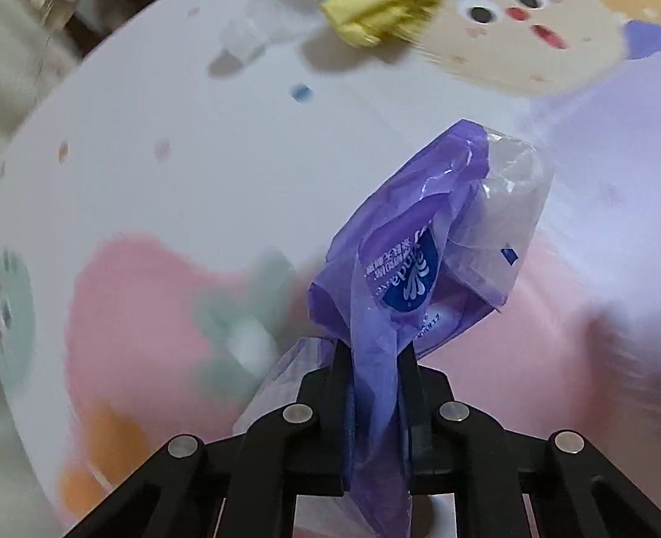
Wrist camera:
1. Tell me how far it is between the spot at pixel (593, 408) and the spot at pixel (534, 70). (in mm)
149 millimeters
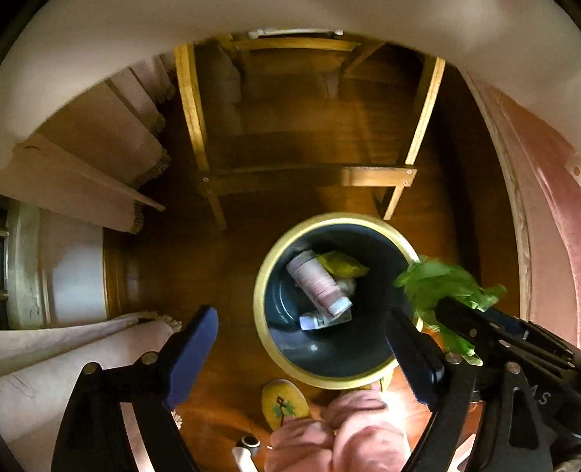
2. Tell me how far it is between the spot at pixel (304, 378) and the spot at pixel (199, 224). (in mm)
419 millimeters
